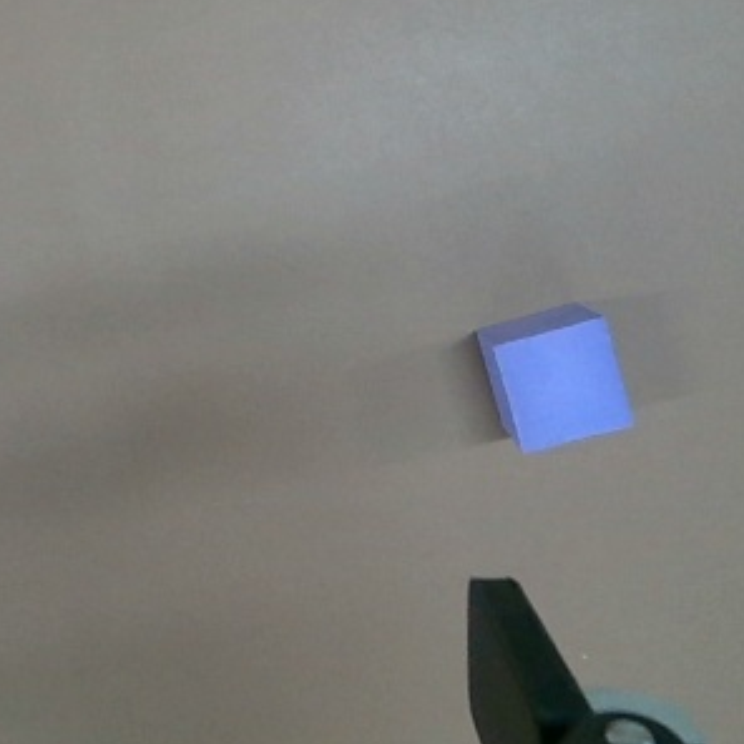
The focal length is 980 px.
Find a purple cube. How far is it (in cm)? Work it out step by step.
Location: (551, 360)
Opposite edges: (496, 394), (617, 360)
Size in the image = sqrt((617 - 496)^2 + (394 - 360)^2) = 126 px
Physical size: about 6.5 cm
Distance = focal length * physical size / size in the image = 980 * 6.5 / 126 = 50.6 cm
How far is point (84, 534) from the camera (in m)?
0.591
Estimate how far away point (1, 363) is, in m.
0.588
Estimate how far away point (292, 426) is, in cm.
57.8
